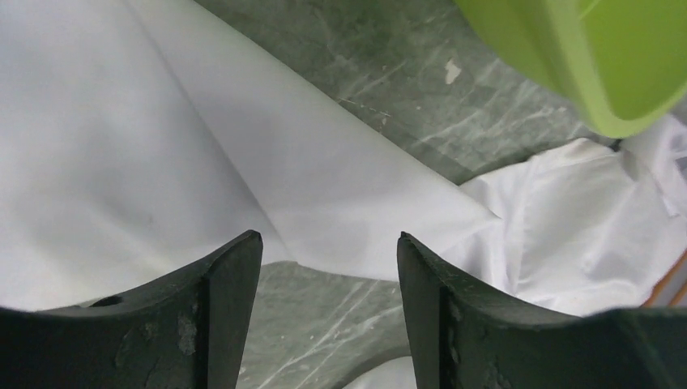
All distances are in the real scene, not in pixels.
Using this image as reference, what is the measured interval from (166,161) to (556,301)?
289 mm

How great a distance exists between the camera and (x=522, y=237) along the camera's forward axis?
0.934ft

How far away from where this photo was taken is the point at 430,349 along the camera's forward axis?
9.3 centimetres

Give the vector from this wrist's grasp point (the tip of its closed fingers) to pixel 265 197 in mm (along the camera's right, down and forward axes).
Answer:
(-32, -17, 24)

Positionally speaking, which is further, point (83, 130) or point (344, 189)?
point (344, 189)

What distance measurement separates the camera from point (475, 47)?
7.59 inches

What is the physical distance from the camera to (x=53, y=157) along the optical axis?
12.6cm

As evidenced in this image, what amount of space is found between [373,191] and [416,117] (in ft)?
0.158

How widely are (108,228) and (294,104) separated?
0.095 m

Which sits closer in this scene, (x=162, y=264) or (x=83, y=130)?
(x=83, y=130)

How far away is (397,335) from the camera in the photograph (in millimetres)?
288

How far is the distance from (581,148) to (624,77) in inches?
4.89

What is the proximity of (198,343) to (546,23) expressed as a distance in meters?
0.128

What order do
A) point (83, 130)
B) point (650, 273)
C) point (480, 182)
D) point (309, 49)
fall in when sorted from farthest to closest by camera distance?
point (650, 273)
point (480, 182)
point (309, 49)
point (83, 130)

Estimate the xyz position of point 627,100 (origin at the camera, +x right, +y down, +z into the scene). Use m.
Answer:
(0.132, -0.045, 0.160)

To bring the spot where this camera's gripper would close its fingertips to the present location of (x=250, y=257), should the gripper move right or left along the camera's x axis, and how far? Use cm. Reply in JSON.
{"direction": "left", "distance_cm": 2.9}

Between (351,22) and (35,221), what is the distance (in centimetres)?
15.1

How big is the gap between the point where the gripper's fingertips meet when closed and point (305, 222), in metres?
0.045

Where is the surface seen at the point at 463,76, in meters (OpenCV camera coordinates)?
(0.069, -0.068, 0.198)

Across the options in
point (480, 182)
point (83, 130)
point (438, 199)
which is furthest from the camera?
point (480, 182)

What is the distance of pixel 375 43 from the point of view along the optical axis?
0.164 metres

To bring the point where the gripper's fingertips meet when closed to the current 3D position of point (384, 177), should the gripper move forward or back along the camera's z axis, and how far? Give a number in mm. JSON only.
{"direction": "forward", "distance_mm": 48}

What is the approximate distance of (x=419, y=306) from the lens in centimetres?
10.7

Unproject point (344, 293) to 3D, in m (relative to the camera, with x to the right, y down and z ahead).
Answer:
(0.001, 0.065, 0.235)

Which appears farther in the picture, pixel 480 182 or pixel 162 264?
pixel 480 182

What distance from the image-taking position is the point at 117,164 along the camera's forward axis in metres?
0.136

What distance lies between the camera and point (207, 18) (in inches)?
5.03
